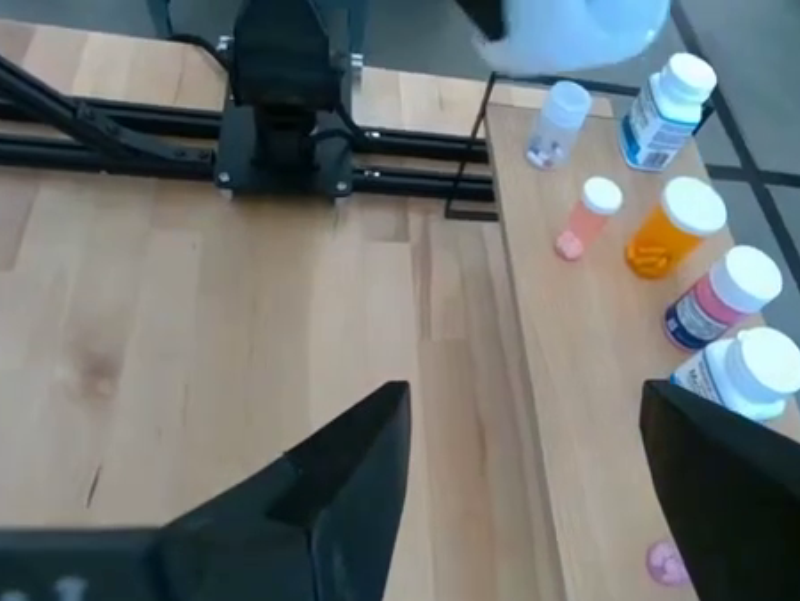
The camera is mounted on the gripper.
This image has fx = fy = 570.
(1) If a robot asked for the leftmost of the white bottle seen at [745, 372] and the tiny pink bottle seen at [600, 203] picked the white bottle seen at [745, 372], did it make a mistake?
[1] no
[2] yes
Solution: [2] yes
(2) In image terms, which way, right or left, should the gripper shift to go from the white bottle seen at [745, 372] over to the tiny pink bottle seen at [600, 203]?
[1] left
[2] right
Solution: [1] left
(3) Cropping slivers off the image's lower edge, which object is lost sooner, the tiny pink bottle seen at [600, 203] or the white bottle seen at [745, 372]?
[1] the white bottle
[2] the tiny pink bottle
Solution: [1] the white bottle
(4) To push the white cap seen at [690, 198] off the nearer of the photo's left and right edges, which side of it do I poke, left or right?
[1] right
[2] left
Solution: [2] left
